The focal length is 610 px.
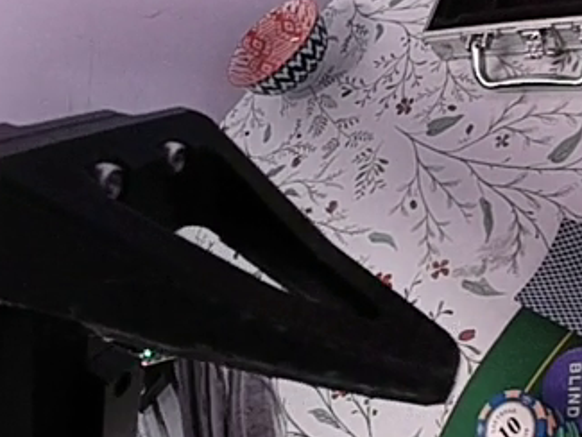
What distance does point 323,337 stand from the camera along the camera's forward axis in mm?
87

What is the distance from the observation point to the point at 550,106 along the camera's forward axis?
0.397 metres

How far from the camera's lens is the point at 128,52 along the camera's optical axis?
2.243 feet

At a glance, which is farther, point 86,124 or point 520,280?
point 520,280

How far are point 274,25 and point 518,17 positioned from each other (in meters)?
0.294

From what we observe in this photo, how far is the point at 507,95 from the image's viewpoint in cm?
42.8

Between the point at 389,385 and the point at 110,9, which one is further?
the point at 110,9

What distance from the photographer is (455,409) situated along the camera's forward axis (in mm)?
331

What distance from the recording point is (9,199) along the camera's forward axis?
78 millimetres

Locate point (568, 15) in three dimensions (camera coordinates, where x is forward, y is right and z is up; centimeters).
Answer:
(38.0, 19.1, 14.4)

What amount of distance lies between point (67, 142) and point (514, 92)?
0.398 m

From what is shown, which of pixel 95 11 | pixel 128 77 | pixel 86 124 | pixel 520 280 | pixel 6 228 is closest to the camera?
pixel 6 228

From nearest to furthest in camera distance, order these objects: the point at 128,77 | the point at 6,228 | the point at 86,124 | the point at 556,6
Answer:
the point at 6,228
the point at 86,124
the point at 556,6
the point at 128,77

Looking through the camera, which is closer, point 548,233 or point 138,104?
point 548,233

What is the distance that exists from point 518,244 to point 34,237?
33.3cm

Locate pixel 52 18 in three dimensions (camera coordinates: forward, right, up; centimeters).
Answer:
(62.9, -26.3, 23.0)

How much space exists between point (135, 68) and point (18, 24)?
0.149 meters

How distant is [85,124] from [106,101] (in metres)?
0.641

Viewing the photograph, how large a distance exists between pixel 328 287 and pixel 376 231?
0.344 m

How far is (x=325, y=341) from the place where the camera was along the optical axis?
0.087 metres

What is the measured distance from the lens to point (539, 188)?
0.371m

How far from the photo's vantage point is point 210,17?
2.300 feet

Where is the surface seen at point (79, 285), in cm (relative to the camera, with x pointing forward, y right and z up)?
(8.2, -3.0, -0.9)
